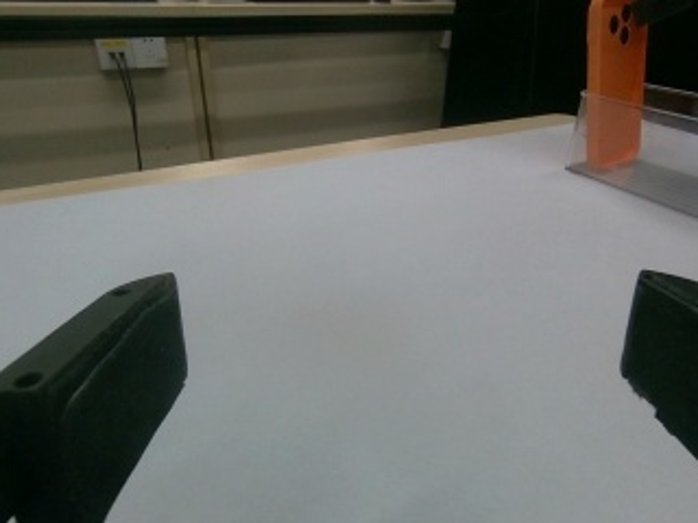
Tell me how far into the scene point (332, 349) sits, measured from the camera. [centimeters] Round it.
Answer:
The camera is 23 cm from point (332, 349).
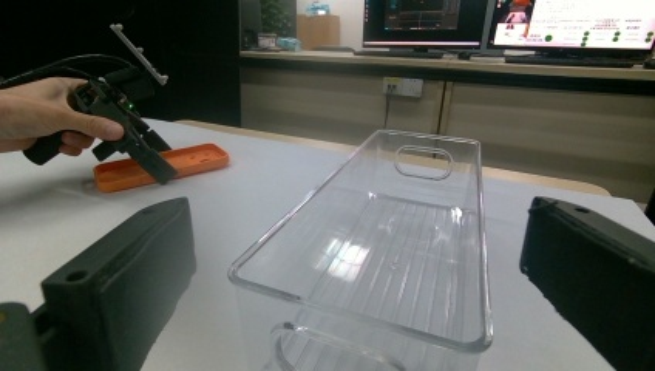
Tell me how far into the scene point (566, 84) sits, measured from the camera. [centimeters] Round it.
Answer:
The camera is 97 cm from point (566, 84).
